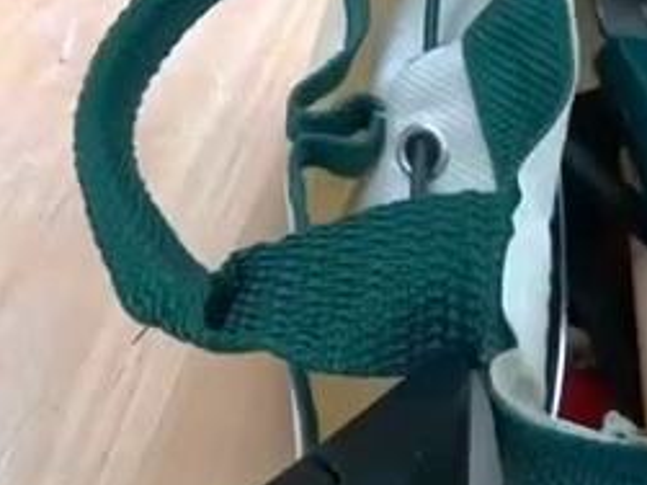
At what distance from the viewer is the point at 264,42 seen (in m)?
0.288

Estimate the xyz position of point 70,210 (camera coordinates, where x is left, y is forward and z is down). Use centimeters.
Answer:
(6.6, 24.3, -0.9)

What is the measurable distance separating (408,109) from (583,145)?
0.102ft

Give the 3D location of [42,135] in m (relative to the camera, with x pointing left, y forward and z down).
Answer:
(0.075, 0.250, -0.030)

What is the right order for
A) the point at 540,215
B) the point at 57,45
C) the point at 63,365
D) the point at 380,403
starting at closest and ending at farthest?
the point at 380,403
the point at 540,215
the point at 63,365
the point at 57,45

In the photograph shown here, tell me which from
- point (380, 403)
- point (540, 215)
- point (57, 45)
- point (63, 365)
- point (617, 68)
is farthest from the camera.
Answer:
point (57, 45)

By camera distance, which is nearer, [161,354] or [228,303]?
[228,303]

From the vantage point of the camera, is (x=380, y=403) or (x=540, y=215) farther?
(x=540, y=215)

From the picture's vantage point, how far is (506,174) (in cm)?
11.1

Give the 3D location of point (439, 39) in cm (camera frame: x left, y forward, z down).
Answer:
(-2.0, 13.7, -3.4)

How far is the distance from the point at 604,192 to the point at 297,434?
10.9 cm

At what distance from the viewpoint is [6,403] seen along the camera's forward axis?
0.217 metres

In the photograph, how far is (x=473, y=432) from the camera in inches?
4.04

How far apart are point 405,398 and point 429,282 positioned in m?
0.019

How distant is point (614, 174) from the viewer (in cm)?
13.3

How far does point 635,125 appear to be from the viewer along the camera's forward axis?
12.8 cm

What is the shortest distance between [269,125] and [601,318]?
0.535ft

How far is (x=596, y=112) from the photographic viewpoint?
0.135 metres

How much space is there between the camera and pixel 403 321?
0.341 feet

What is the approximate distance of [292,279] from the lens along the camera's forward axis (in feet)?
0.360

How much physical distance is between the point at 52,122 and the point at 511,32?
16.7 cm

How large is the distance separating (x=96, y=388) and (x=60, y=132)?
0.244ft
